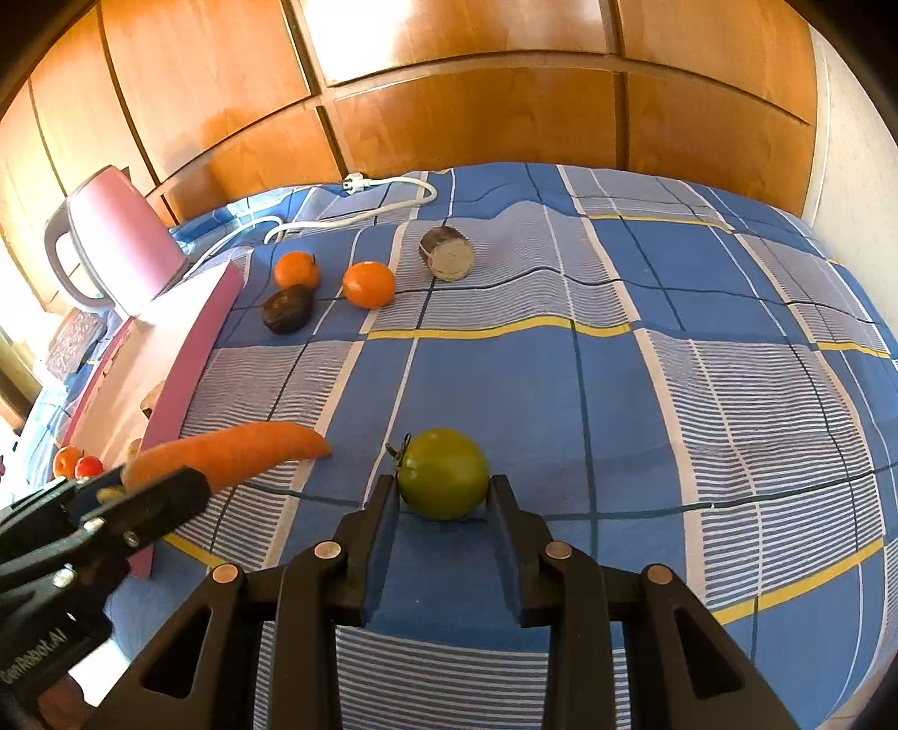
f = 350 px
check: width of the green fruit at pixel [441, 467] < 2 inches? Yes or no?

yes

